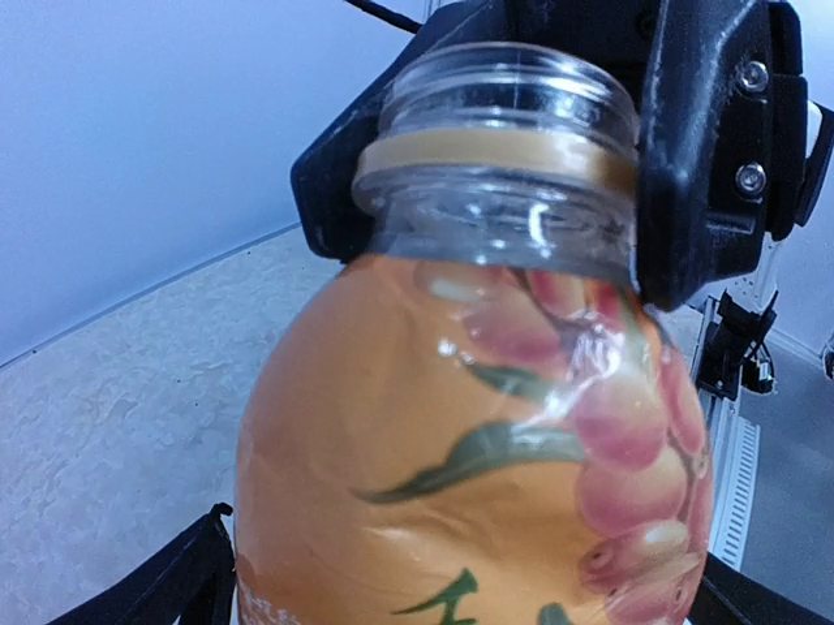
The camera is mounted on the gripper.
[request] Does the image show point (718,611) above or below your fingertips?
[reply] In the image, point (718,611) is below the fingertips.
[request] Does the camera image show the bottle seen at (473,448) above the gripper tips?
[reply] Yes.
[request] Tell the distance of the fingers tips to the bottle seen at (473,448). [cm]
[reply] The gap is 5.5 cm.
